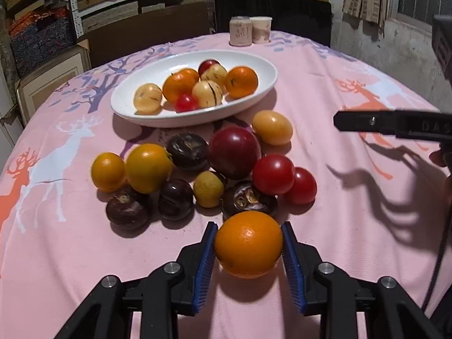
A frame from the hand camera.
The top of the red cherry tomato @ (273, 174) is 4.2 centimetres above the table.
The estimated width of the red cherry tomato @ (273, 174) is 2.8 centimetres.
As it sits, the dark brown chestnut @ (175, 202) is 2.5 centimetres tall.
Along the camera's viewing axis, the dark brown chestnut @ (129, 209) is 14.3 centimetres out.
